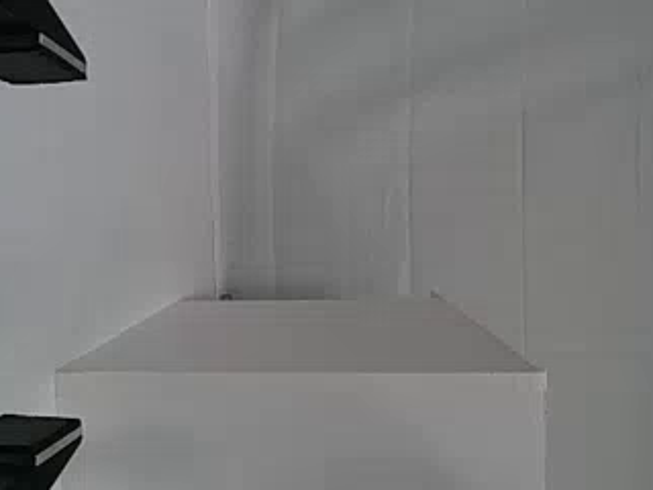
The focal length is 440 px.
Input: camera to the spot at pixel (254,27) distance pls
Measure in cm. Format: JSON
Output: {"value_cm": 92.2}
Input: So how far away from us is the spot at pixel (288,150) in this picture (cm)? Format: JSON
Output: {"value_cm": 93.5}
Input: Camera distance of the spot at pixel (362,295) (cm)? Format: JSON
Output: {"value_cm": 95.0}
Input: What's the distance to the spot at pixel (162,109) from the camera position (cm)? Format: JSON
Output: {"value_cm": 63.2}
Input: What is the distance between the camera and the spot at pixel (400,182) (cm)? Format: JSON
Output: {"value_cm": 94.0}
